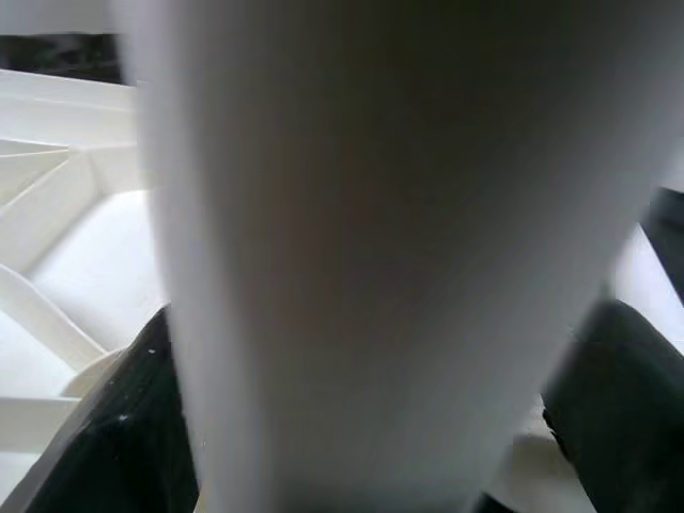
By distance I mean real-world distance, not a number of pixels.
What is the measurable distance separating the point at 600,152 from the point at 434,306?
40mm

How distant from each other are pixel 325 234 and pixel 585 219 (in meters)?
0.05

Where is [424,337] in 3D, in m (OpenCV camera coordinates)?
(0.012, 0.012, 0.063)

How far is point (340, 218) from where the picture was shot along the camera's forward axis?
0.06m

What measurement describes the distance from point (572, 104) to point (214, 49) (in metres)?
0.05

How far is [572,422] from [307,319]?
53mm

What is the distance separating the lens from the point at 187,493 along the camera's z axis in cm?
6.9

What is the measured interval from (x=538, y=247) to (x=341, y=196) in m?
0.03

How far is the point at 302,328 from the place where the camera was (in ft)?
0.22

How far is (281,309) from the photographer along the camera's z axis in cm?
6.9

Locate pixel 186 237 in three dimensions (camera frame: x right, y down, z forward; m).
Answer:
(-0.027, -0.002, 0.076)

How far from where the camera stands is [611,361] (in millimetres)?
68

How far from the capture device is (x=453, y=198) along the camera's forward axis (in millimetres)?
61

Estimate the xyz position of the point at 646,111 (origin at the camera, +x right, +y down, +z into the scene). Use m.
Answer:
(0.056, -0.026, 0.079)

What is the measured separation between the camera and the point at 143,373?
7.0 cm

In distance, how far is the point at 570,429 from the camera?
8.0 centimetres

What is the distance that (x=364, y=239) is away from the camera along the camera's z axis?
0.06 metres
